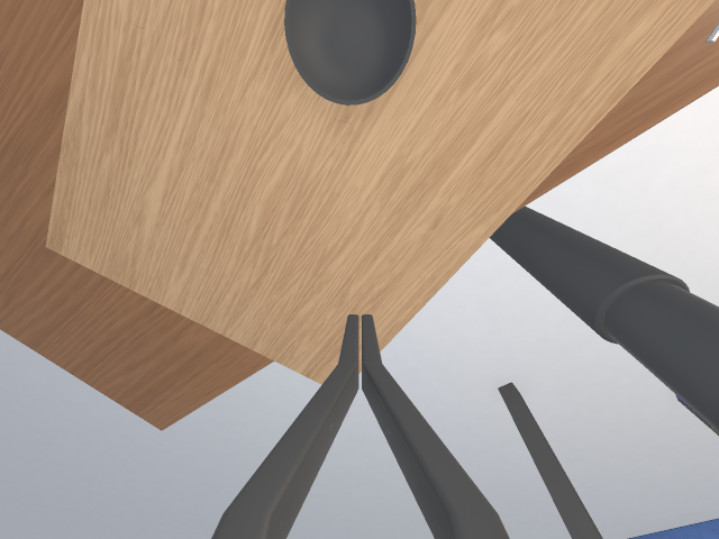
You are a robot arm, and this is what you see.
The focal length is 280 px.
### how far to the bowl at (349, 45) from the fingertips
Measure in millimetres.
224

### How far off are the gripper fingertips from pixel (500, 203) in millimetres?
225

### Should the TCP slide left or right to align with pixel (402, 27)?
right

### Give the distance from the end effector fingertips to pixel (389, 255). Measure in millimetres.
193

